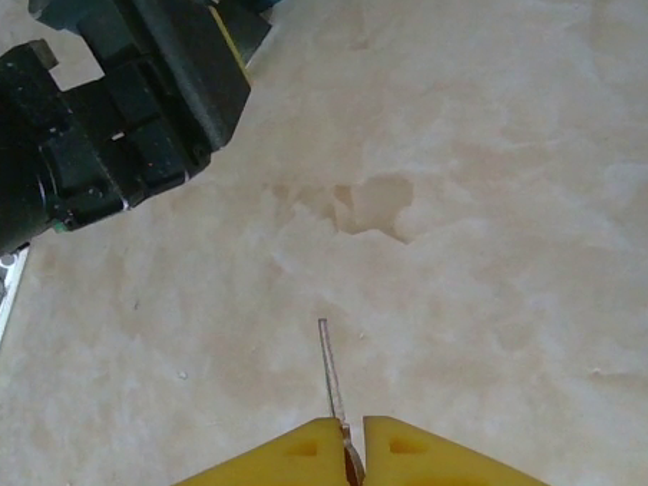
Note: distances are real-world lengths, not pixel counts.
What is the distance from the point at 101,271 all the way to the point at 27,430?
11.1 cm

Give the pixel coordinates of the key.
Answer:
(333, 373)

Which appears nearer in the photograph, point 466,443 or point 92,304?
point 466,443

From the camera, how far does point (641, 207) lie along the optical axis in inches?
6.67

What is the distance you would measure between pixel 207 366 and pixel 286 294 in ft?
0.186

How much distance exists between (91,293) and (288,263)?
0.156m

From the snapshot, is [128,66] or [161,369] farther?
[161,369]

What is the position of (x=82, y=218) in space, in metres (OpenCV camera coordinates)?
(-0.086, -0.009, 0.204)

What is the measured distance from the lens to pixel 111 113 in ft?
0.630

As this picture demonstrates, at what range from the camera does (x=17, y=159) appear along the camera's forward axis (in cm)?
18.4

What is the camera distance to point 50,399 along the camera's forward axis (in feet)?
1.134

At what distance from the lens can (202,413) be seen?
26.5 centimetres

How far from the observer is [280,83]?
0.281m

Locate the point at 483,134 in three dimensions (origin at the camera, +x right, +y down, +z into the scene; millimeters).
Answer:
(59, -41, 207)

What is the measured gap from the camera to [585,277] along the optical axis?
17.5cm

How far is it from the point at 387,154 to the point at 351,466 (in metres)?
0.172

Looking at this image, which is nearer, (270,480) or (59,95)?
(270,480)

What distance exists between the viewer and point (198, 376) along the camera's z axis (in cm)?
27.2
